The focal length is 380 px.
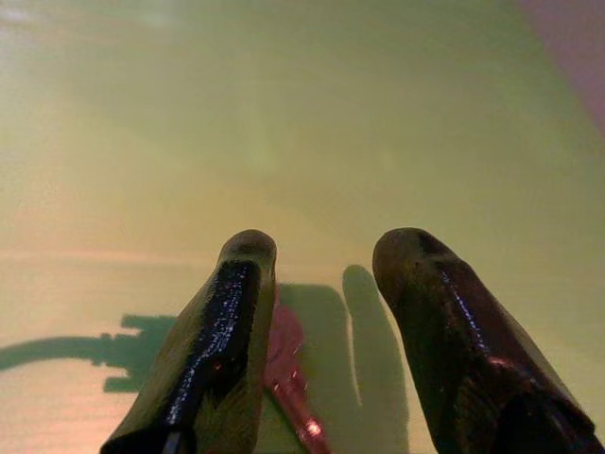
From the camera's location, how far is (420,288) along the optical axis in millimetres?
77

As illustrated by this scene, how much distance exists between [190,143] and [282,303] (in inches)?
3.03

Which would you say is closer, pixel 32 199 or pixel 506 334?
pixel 506 334

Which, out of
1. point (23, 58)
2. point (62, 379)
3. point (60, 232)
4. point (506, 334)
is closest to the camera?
point (506, 334)

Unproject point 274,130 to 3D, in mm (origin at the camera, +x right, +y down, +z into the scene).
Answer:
(-12, -43, 175)

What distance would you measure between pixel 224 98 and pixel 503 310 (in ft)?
0.496

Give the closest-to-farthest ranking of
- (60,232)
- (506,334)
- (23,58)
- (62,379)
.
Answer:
1. (506,334)
2. (62,379)
3. (60,232)
4. (23,58)

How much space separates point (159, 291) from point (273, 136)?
0.087 metres

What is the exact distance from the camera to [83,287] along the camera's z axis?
115 mm

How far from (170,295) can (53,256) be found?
37 millimetres

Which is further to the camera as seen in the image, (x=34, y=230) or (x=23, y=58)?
(x=23, y=58)

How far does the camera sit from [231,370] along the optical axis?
60 mm

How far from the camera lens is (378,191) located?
0.173m

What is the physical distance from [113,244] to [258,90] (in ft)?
0.344

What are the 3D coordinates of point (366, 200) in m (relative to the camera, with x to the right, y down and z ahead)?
(0.029, -0.010, 0.167)

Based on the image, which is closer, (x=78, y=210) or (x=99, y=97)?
(x=78, y=210)

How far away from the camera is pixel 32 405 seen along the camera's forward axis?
0.314ft

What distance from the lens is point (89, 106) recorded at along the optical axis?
0.499ft

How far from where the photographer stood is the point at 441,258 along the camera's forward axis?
78 millimetres

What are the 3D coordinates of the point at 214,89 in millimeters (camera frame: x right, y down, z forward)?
(-40, -63, 179)

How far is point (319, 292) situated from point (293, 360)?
0.027 m

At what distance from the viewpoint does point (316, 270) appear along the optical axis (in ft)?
0.457

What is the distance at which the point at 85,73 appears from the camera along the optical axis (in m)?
0.161
